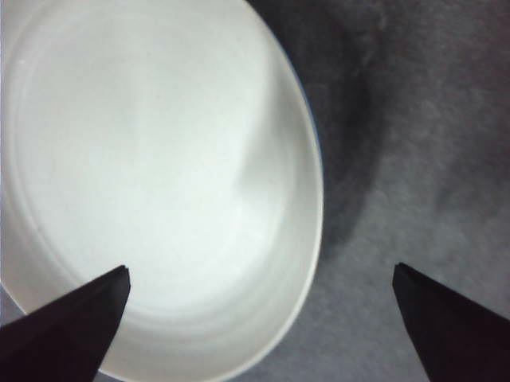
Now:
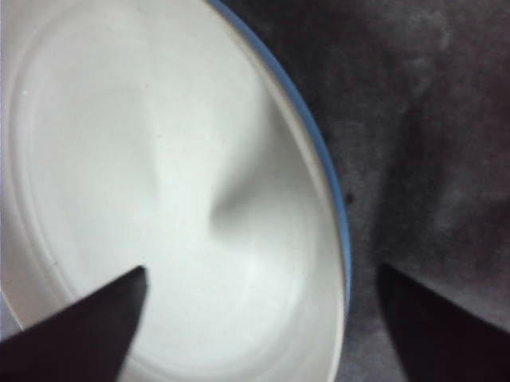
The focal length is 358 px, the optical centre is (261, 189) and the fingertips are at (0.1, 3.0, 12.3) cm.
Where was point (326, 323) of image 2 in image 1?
[305, 238]
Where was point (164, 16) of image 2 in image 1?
out of view
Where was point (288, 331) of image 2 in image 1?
[270, 256]
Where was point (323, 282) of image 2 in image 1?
[302, 206]
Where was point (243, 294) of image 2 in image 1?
[231, 231]
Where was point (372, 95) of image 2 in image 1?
[333, 64]
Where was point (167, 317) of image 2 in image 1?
[157, 267]
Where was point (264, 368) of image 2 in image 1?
[249, 294]
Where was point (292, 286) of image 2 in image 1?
[274, 217]
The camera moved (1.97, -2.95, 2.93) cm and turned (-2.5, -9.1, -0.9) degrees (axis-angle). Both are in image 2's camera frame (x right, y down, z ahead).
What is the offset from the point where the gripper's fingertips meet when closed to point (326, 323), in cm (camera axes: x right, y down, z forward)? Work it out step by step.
Same point in image 1: (305, 238)
Lens distortion: small
With the camera's turn undone = (305, 238) rotated by (2.5, 9.1, 0.9) degrees = (363, 225)
Shift in y = 225 - 323 = -98 px
Pixels from centre = 225 - 189 = 36 px
Depth = (focal length * move down - pixels from centre * move ahead) / shift = (358 * (-2.95) - 36 * 2.93) / (-98) = (-1056.1 - 105.48) / (-98) = -1161.58 / (-98) = 11.9 cm
Right of the camera = (x - centre x) * depth / focal length = (326 - 261) * 11.9 / 358 = 2.2 cm
Down from the camera = (y - centre y) * depth / focal length = (323 - 189) * 11.9 / 358 = 4.5 cm
From the fingertips = (right, down, depth) - fingertips = (2.2, 4.5, 11.9) - (0.1, 3.0, 12.3) = (2.1, 1.5, -0.4) cm
Is that point where the fingertips would close? maybe
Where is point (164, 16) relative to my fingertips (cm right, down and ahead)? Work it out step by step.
Same point in image 1: out of view, so can't triangulate
Depth ≈ 12.2 cm
Right of the camera = (x - centre x) * depth / focal length = (164 - 261) * 12.2 / 358 = -3.3 cm
Down from the camera = (y - centre y) * depth / focal length = (16 - 189) * 12.2 / 358 = -5.9 cm
From the fingertips = (right, down, depth) - fingertips = (-3.3, -5.9, 12.2) - (0.1, 3.0, 12.3) = (-3.4, -8.9, -0.1) cm
Is that point where the fingertips would close? no
